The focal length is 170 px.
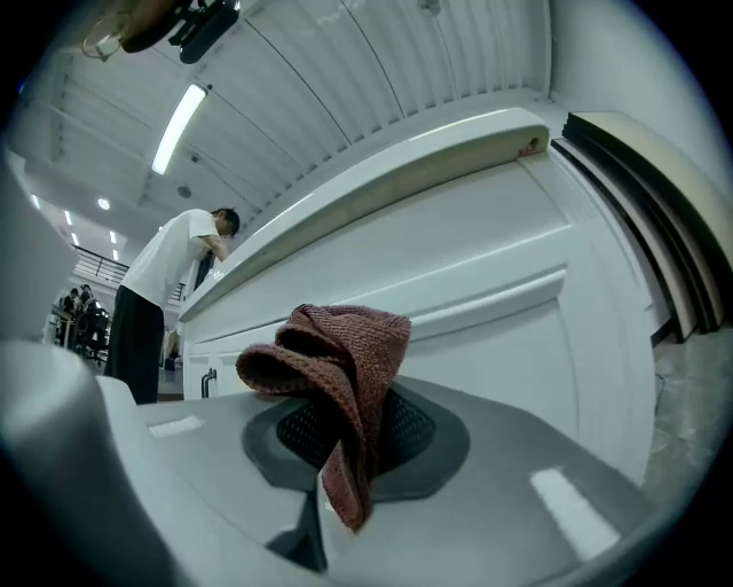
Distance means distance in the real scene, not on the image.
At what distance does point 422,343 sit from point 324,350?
8.3 centimetres

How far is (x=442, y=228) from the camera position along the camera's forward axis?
0.152 m

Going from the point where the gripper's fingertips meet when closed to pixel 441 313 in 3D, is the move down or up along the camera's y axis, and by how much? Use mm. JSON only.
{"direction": "up", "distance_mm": 33}

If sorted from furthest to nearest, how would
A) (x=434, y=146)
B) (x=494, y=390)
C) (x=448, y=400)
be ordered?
(x=434, y=146) → (x=494, y=390) → (x=448, y=400)

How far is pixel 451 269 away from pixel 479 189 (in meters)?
0.098

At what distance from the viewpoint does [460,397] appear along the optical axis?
6.7 centimetres

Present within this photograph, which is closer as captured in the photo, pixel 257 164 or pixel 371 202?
pixel 371 202

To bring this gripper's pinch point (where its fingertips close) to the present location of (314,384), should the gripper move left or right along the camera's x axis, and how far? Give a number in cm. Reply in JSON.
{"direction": "left", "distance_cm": 1.8}

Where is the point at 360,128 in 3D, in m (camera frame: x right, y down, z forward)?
(-0.071, -1.889, 1.624)

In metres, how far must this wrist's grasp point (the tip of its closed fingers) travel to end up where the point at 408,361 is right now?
0.053

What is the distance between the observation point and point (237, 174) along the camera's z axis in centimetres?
184.4

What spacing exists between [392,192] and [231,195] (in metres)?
3.159

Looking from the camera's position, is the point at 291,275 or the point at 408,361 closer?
the point at 408,361

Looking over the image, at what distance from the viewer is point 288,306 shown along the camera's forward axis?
21.8 cm

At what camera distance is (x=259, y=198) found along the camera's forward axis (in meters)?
2.306

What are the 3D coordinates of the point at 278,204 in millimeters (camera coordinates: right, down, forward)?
(-1364, -1300, 2381)

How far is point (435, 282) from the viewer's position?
0.441 feet

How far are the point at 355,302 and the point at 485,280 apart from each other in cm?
11.3

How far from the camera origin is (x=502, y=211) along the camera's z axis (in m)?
0.129

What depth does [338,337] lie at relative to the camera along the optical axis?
89 mm

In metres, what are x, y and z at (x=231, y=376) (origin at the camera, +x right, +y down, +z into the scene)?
(-0.252, 0.167, 0.255)

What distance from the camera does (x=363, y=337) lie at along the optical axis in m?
0.090

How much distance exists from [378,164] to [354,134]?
230.8 centimetres

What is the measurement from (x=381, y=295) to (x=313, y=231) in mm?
128

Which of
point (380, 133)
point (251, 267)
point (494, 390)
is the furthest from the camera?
point (380, 133)

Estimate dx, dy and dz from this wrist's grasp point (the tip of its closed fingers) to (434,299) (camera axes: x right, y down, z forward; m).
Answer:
(0.061, -0.044, 0.025)

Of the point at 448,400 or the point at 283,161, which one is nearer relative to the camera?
the point at 448,400
